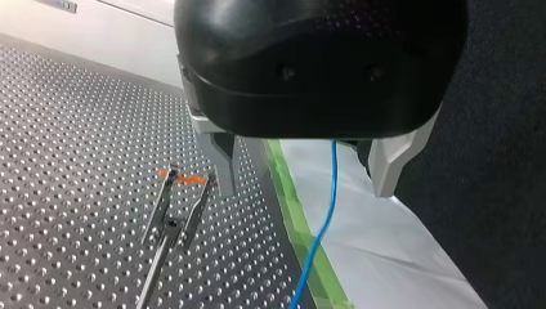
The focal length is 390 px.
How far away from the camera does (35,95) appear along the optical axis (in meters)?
0.589

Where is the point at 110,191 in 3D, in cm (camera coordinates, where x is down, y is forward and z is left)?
(2.9, 47.2, 20.1)

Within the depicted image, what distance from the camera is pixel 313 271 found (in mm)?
491

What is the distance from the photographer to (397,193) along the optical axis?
0.889 meters

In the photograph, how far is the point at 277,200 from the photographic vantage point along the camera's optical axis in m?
0.607

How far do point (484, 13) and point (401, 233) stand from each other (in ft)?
1.559

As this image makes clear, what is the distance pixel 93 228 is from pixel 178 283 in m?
0.107

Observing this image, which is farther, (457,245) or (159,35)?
(159,35)

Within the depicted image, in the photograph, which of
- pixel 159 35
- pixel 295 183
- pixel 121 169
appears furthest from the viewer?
pixel 159 35

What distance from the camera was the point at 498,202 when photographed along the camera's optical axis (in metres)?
0.682

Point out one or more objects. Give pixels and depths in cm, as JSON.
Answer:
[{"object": "orange-tipped clip", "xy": [168, 225], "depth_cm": 26.3}]

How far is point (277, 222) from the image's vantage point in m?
0.554

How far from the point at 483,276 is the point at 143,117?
0.625 meters

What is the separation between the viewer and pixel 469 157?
0.758 metres

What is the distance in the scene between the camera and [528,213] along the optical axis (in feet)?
2.062

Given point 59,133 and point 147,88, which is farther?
point 147,88

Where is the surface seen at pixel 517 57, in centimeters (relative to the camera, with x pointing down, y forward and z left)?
(-19.9, 71.2, -43.5)

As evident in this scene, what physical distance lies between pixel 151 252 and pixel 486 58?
0.713m
